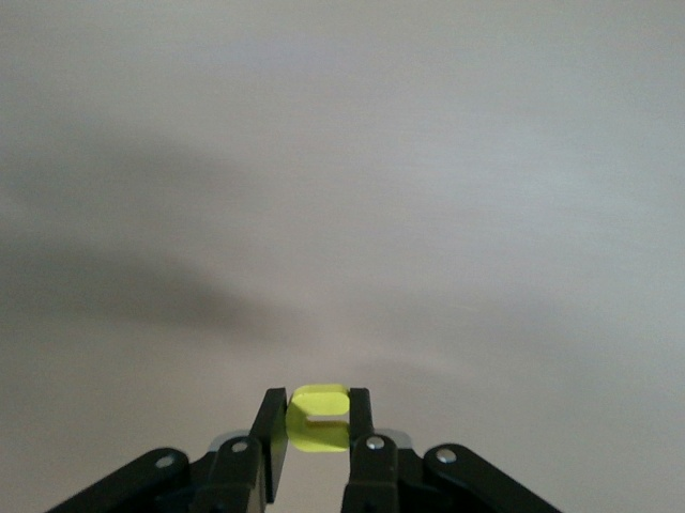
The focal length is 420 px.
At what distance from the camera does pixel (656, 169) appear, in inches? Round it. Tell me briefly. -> The estimated depth of pixel (656, 169) from the camera is 10 inches.
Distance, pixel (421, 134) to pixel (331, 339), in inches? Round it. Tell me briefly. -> As the crow flies, pixel (421, 134) to pixel (331, 339) is 5 inches.
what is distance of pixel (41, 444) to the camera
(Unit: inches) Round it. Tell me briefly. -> Along the camera's viewing axis, pixel (41, 444) is 11 inches out.
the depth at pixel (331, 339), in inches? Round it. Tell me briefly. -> The distance from the camera to pixel (331, 339) is 11 inches.
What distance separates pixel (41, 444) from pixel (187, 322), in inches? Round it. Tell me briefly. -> Between pixel (41, 444) and pixel (187, 322), the distance is 5 inches.
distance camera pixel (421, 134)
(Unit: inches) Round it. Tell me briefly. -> The distance between the lens and pixel (421, 134) is 10 inches.
